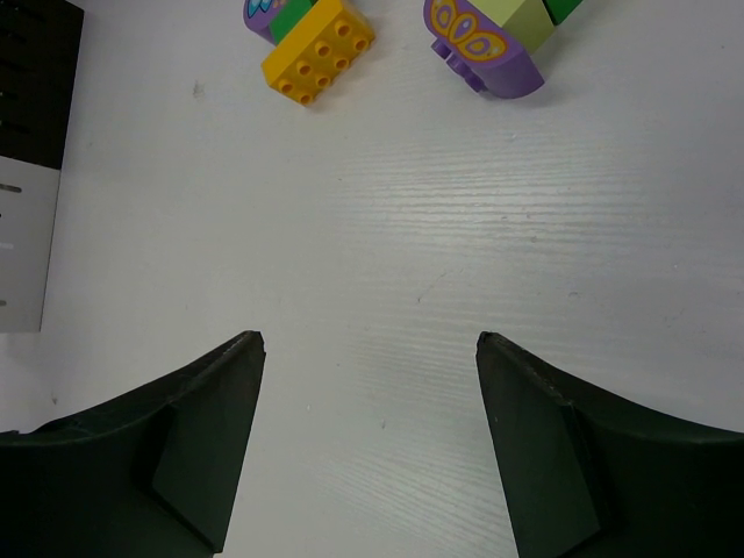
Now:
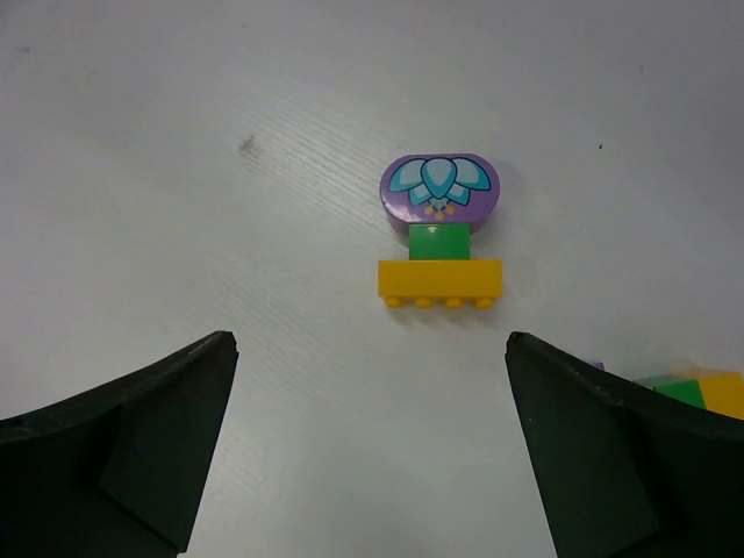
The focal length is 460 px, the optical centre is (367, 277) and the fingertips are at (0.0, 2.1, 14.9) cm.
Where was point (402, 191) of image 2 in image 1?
[257, 9]
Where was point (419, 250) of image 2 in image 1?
[279, 34]
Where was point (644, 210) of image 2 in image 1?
out of view
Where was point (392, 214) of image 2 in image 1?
[259, 30]
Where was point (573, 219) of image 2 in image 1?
out of view
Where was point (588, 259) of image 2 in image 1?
out of view
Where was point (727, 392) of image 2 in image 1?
out of view
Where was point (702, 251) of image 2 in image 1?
out of view
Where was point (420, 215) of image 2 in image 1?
[273, 12]
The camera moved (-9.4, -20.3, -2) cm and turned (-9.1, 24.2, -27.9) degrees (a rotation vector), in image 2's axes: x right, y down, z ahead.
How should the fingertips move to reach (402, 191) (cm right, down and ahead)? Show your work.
Same point in image 1: (257, 9)
Lens distortion: small
Without the rotation = (257, 9) rotated by (9.1, -24.2, 27.9) degrees = (210, -234)
Shift in y = -234 - 191 = -425 px
Pixels from centre = -234 - 277 = -511 px
Depth = (focal length · move down - pixels from centre · move ahead) / shift = (460 · (-20.3) - (-511) · (-2)) / (-425) = (-9338 - 1022) / (-425) = -10360 / (-425) = 24.4 cm
Right of the camera = (x - centre x) · depth / focal length = (402 - 367) · 24.4 / 460 = 1.9 cm
Down from the camera = (y - centre y) · depth / focal length = (191 - 277) · 24.4 / 460 = -4.6 cm
Offset = (right, down, depth) - fingertips = (1.9, -4.6, 24.4) - (0.0, 2.1, 14.9) = (1.9, -6.7, 9.5) cm
If I closed now, would that point be between the fingertips? no
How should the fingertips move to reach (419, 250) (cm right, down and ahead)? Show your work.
Same point in image 1: (279, 34)
Lens distortion: small
Without the rotation = (279, 34) rotated by (9.1, -24.2, 27.9) degrees = (221, -180)
Shift in y = -180 - 250 = -430 px
Pixels from centre = -180 - 277 = -457 px
Depth = (focal length · move down - pixels from centre · move ahead) / shift = (460 · (-20.3) - (-457) · (-2)) / (-430) = (-9338 - 914) / (-430) = -10252 / (-430) = 23.8 cm
Right of the camera = (x - centre x) · depth / focal length = (419 - 367) · 23.8 / 460 = 2.7 cm
Down from the camera = (y - centre y) · depth / focal length = (250 - 277) · 23.8 / 460 = -1.4 cm
Offset = (right, down, depth) - fingertips = (2.7, -1.4, 23.8) - (0.0, 2.1, 14.9) = (2.7, -3.5, 8.9) cm
If I closed now, would that point be between the fingertips? no
